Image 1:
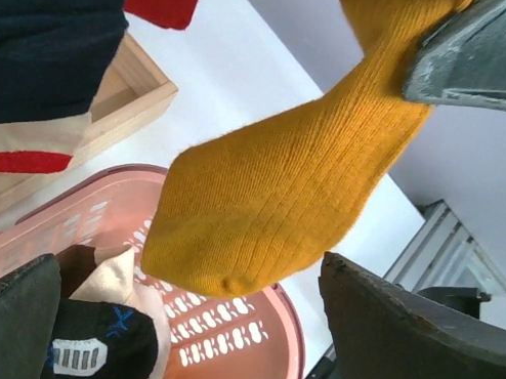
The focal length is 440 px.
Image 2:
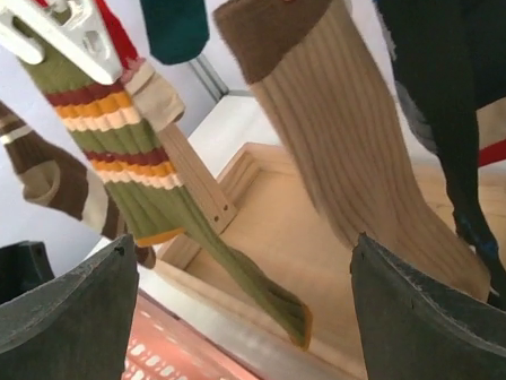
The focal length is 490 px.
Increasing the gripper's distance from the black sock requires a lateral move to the left.
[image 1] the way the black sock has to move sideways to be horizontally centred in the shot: right.
